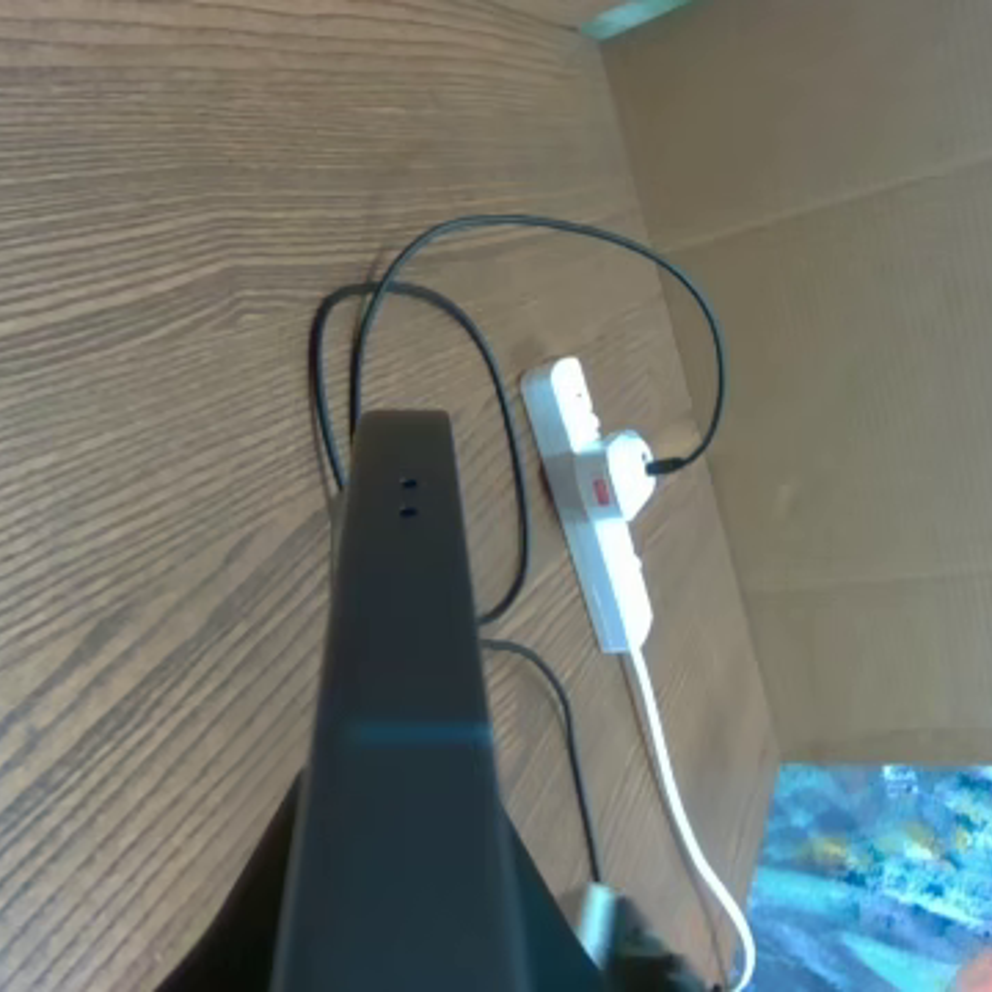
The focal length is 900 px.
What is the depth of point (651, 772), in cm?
67.5
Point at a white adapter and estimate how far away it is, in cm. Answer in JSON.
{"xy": [599, 478], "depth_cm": 57.3}
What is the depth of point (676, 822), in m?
0.698
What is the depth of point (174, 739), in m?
0.310
